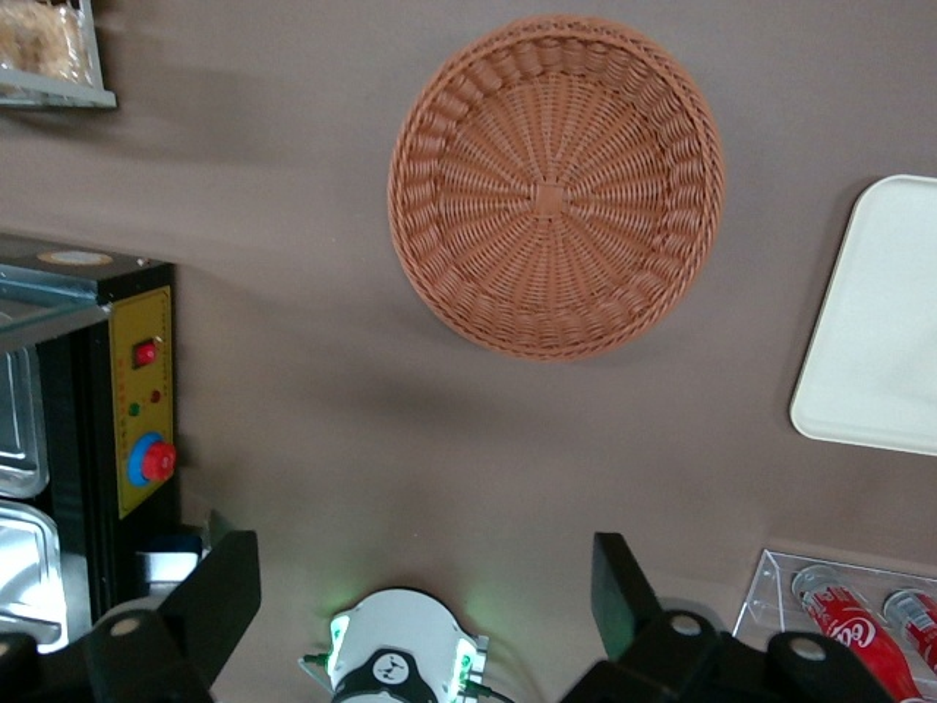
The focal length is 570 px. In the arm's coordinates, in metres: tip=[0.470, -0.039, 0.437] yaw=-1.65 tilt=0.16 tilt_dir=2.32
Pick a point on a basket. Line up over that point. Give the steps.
Basket: at (555, 188)
Spot straight below the gripper: (502, 293)
Offset right in the picture ~ 0.050 m
Offset up in the picture ~ 0.100 m
Picture right, in the arm's axes = (cos(yaw), sin(yaw)) = (cos(-1.65), sin(-1.65)) = (-0.079, -0.997)
Picture up, in the arm's axes = (-sin(yaw), cos(yaw)) = (0.997, -0.079)
Move = offset right * picture right + offset up * picture up = 0.050 * (-0.079, -0.997) + 0.100 * (0.997, -0.079) = (0.096, -0.058) m
Goal = tip + move = (0.470, -0.039) + (0.096, -0.058) = (0.566, -0.097) m
Length of the move = sqrt(0.096**2 + (-0.058)**2) = 0.112 m
Lined up before moving (within 0.02 m)? 0.112 >= 0.02, so no
